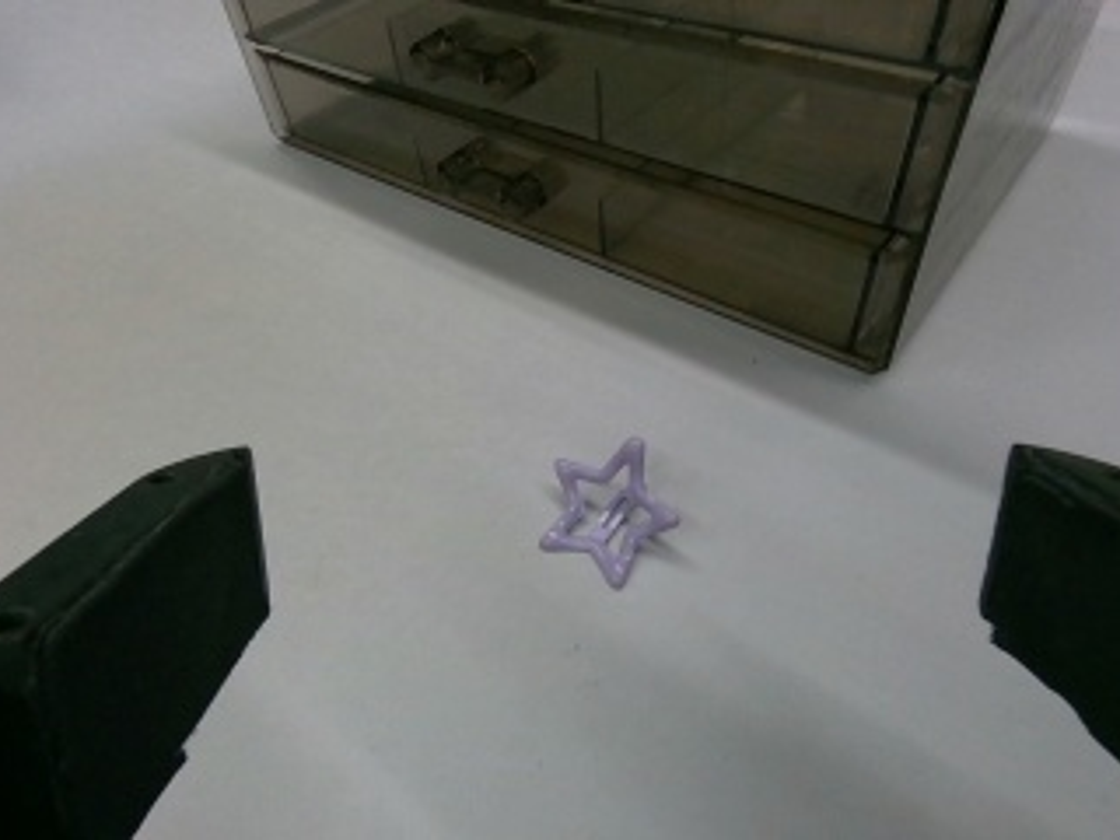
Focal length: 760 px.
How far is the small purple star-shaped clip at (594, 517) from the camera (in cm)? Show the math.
Real span ≈ 2.5 cm
Endpoints: (564, 552), (643, 462)
Span in pixels = √((643 − 564)² + (552 − 462)²) = 120 px
Distance from the camera = focal length × real span / span in pixels = 760 × 2.5 / 120 = 15.8 cm
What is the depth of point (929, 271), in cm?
16.4
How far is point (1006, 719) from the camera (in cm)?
12.5
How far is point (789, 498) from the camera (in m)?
0.159
